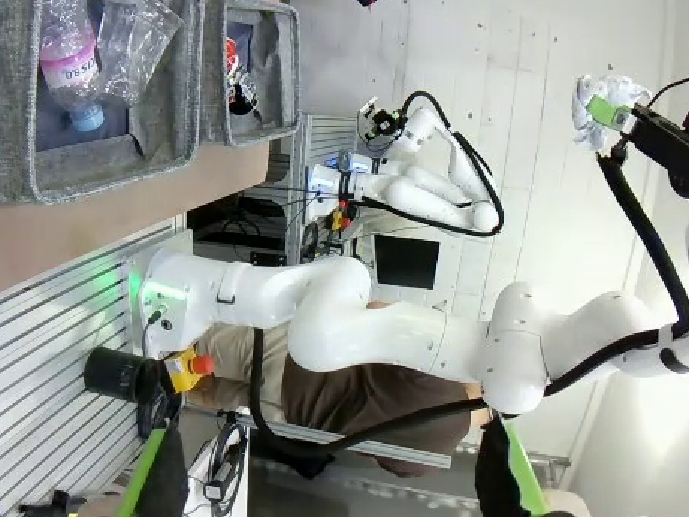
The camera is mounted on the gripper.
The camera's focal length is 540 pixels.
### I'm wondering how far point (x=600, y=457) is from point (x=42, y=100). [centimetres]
About 392.5 centimetres.

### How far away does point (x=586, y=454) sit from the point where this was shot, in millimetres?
Close to 3675 millimetres.

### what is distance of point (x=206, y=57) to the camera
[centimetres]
Point (x=206, y=57) sits about 66.1 centimetres away.

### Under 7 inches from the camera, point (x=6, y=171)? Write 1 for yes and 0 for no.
0

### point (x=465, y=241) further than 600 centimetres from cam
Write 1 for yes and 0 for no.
0

